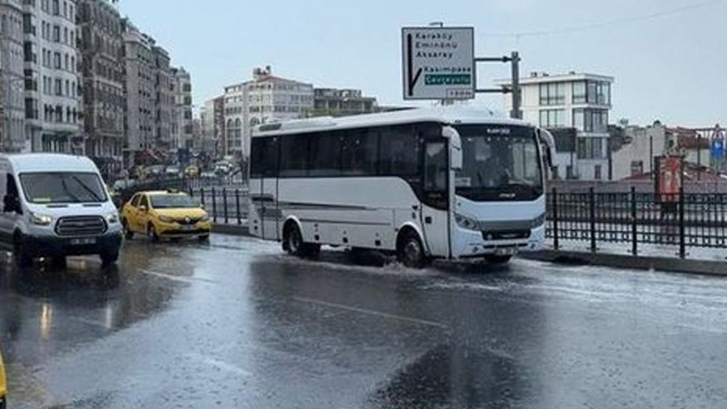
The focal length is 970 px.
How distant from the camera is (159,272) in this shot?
1942cm

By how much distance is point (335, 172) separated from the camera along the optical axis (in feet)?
70.1

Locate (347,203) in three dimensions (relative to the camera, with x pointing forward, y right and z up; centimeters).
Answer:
(2095, -34, 2)

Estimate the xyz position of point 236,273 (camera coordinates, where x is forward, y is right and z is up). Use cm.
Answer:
(1905, -249, -134)

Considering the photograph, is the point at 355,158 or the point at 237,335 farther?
the point at 355,158

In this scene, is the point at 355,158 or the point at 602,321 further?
the point at 355,158

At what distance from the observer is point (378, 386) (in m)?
8.46

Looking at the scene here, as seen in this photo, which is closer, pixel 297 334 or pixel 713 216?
pixel 297 334

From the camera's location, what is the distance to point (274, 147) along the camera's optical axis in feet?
78.2

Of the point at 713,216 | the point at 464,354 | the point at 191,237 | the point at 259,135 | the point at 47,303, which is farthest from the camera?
the point at 191,237

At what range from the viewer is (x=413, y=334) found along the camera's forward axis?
11.2 metres

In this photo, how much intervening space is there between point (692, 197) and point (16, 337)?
13.3m

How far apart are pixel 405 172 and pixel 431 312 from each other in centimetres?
663

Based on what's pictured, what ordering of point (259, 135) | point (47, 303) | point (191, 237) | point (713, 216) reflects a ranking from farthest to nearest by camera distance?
point (191, 237), point (259, 135), point (713, 216), point (47, 303)

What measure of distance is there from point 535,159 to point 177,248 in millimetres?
11572

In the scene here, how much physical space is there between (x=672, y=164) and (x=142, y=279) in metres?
17.6

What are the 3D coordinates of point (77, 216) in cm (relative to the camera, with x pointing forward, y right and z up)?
(1980, -579, -24)

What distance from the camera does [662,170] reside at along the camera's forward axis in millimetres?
29622

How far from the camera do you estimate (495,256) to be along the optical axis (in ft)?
64.8

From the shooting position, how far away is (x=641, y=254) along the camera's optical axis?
19.5m

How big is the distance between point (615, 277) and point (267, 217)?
9.74 m

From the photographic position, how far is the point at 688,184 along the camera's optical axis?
35.6 metres

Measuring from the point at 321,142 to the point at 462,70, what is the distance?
1050cm
